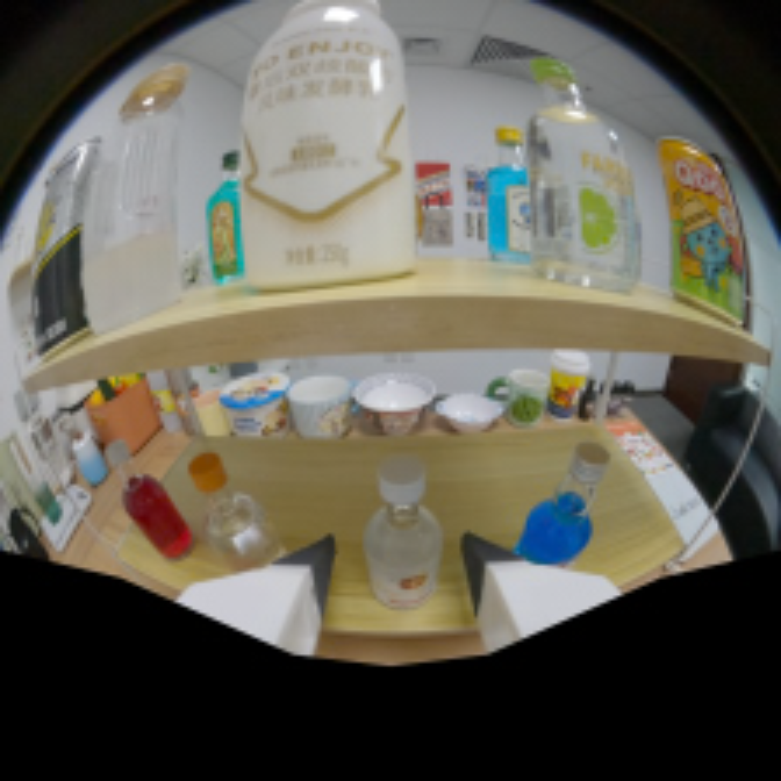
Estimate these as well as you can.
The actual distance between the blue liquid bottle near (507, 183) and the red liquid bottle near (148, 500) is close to 12 inches.
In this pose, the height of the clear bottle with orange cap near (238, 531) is 4 inches.
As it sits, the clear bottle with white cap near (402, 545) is 4 inches tall.
